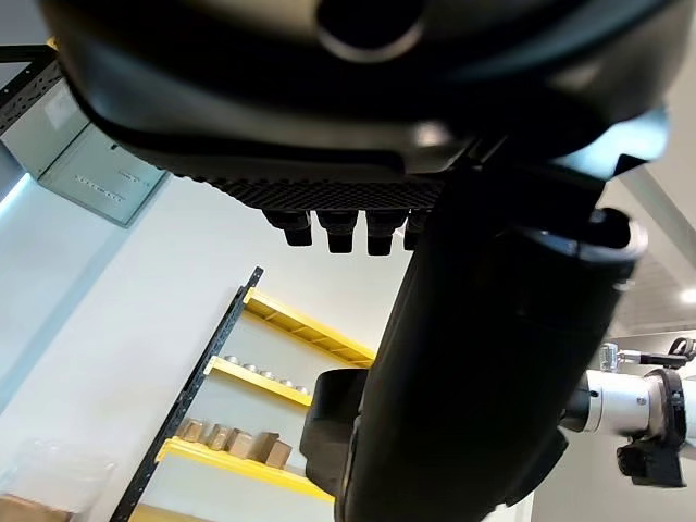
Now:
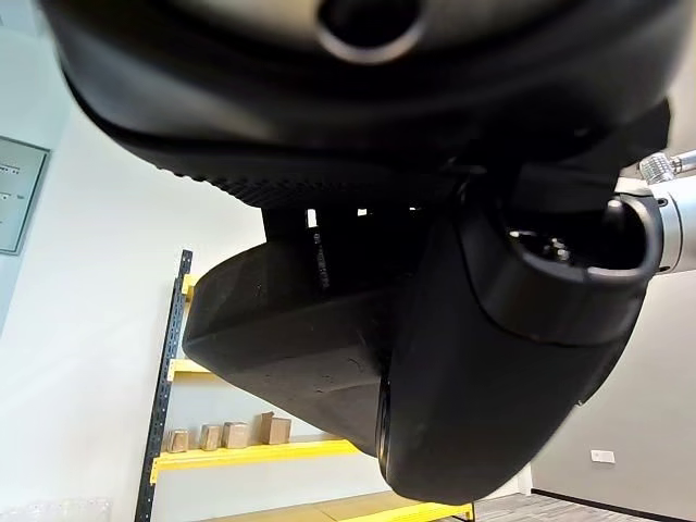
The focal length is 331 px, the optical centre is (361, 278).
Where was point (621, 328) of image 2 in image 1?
on the gripper
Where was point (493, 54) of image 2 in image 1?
on the gripper
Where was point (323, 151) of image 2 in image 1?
on the gripper
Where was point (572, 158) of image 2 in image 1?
on the gripper
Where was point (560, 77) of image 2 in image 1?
on the gripper
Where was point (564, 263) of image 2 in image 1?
on the gripper
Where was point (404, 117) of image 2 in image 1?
on the gripper
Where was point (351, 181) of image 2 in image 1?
on the gripper
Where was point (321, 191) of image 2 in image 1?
on the gripper
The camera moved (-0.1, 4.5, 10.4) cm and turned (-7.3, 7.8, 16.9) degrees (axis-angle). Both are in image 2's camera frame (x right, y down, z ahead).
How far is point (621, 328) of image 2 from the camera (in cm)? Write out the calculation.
Match in image 1: it moves with the camera, so can't triangulate
Estimated depth ≈ 5.8 cm
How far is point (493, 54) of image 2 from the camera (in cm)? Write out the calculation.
Match in image 1: it moves with the camera, so can't triangulate
Estimated depth ≈ 4.5 cm
